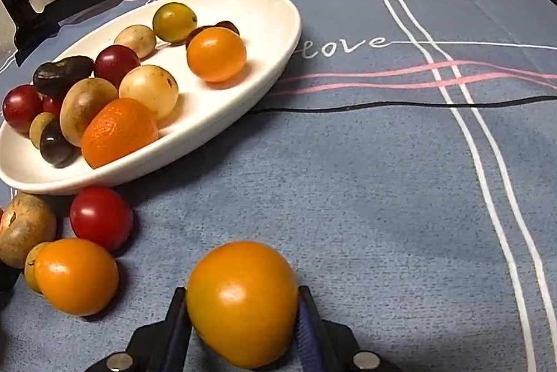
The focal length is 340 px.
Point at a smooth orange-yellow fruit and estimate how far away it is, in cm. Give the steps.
Pixel: (241, 288)
Endpoints: (186, 305), (297, 305)
Apparent size = 297 - 186 = 111 px
Physical size ≈ 3.5 cm
Depth = focal length * physical size / apparent size = 340 * 3.5 / 111 = 10.7 cm
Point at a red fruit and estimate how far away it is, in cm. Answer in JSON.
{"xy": [102, 220], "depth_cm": 15.1}
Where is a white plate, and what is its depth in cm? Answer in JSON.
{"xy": [265, 18], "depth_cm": 23.9}
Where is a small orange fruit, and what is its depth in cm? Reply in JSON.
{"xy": [123, 126], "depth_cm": 16.0}
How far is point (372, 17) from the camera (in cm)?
23.2
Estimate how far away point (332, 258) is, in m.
0.132
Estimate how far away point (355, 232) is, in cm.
13.6
